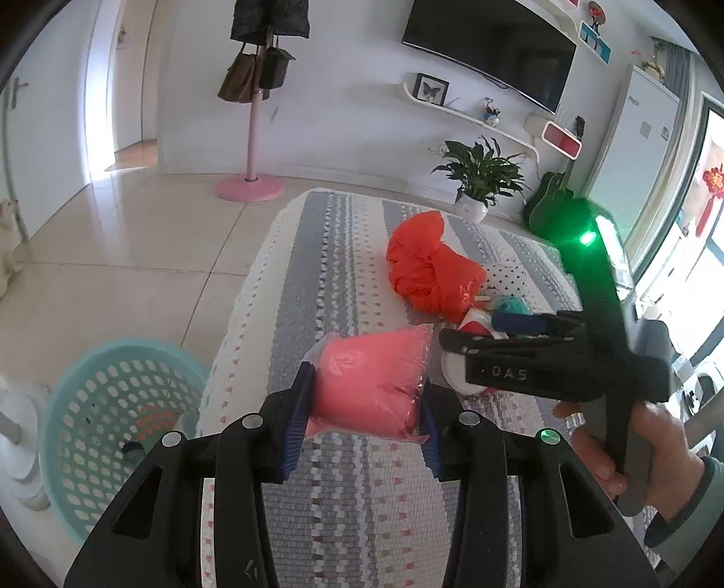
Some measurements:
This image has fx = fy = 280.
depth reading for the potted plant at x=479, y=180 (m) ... 1.212
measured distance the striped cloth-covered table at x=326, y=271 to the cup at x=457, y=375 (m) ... 0.162
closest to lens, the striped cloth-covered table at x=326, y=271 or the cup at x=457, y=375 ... cup
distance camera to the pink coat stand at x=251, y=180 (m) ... 1.264
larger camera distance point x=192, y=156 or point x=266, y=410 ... point x=192, y=156
